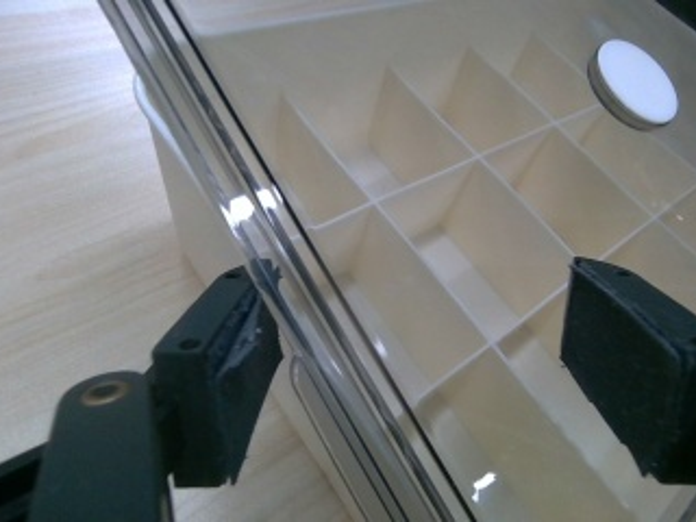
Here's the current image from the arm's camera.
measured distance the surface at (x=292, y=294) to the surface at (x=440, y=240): 15.1 cm
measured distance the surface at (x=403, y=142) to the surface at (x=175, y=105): 14.2 cm
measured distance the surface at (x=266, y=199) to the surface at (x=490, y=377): 10.0 cm
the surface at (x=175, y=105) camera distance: 10.1 cm
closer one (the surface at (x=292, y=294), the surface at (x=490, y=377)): The surface at (x=292, y=294)
